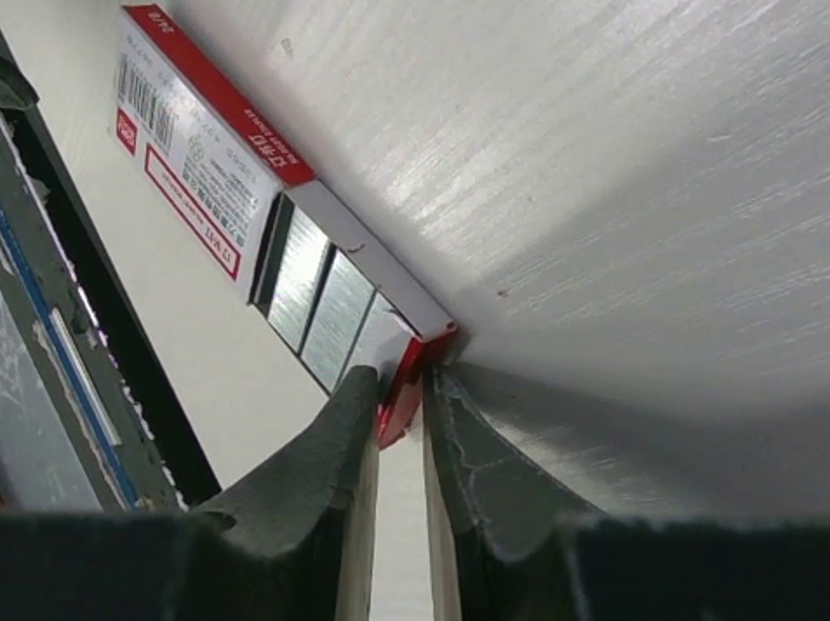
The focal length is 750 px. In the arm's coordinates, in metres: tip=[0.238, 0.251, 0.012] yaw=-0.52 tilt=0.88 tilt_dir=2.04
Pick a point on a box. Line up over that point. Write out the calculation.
Box: at (352, 312)
Spot straight below the gripper: (398, 377)
Gap right in the image ≈ -0.013 m
Gap up in the image ≈ 0.010 m
Image right, in the arm's axes = (cos(yaw), sin(yaw)) = (cos(-0.52), sin(-0.52)) = (0.868, -0.497)
Image up, in the arm's axes = (-sin(yaw), cos(yaw)) = (0.497, 0.868)
Move = gap right · image right + gap up · image up = -0.013 · (0.868, -0.497) + 0.010 · (0.497, 0.868) = (-0.006, 0.015) m
Target = tip + move = (0.238, 0.251) + (-0.006, 0.015) = (0.232, 0.266) m
Length of the move = √((-0.006)² + 0.015²) = 0.016 m
Lined up before moving (within 0.02 m)? 0.016 < 0.02, so yes
